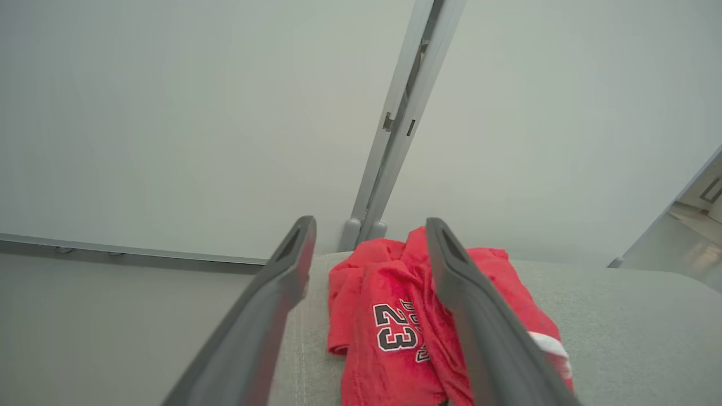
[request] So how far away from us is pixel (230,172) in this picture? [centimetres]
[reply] 56.9 centimetres
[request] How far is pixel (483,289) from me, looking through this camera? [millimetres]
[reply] 73 millimetres
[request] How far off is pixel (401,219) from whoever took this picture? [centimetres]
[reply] 71.0 centimetres
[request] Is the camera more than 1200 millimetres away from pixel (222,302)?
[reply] No
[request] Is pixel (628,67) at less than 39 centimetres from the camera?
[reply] No
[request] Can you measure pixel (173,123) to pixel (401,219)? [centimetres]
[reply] 53.2 centimetres
